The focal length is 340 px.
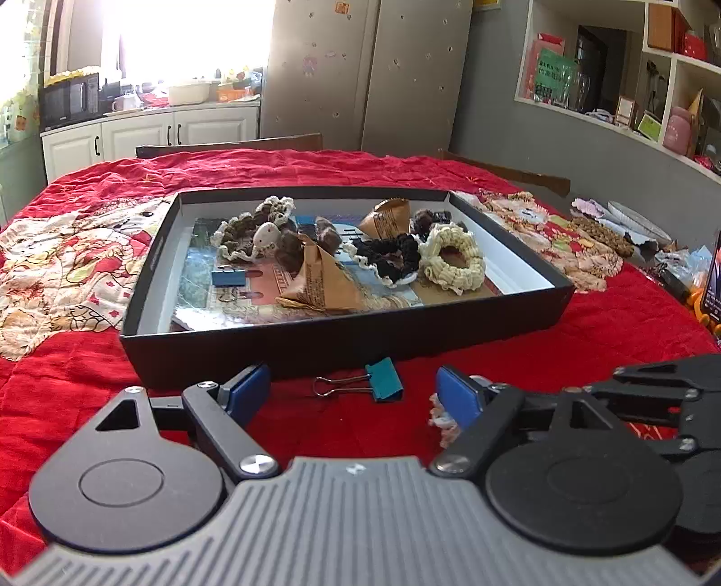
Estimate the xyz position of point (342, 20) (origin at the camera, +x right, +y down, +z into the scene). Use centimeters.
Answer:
(-6.2, -111.9, 108.6)

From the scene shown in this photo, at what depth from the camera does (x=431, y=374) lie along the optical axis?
0.201 meters

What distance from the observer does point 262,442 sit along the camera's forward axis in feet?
0.491

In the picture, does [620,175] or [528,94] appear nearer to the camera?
[620,175]

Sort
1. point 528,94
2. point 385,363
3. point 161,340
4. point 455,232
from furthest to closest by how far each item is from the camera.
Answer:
point 528,94, point 455,232, point 385,363, point 161,340

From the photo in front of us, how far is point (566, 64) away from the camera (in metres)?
0.908

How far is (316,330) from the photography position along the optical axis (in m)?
0.169

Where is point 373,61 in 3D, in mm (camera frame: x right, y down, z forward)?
(73, -982, 1232)

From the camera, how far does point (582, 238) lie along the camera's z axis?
45.5cm

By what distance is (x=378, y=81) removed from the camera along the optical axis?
1.293m

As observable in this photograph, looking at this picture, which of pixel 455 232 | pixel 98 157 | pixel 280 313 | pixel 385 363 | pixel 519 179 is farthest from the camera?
pixel 98 157

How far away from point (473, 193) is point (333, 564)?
576 mm

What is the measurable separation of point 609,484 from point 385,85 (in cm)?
157.9

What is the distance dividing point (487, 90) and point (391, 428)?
1.638m

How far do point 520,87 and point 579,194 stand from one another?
59.5cm

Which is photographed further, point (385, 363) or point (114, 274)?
point (114, 274)

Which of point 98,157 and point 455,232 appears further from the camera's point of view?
point 98,157

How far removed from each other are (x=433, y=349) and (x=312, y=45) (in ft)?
4.613

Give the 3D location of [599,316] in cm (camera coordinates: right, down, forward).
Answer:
(24.9, 3.1, 27.8)

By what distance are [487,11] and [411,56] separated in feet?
1.724

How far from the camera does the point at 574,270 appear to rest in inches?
14.08

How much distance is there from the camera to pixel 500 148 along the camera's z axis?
51.46 inches

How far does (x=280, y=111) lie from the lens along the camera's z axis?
1260 millimetres
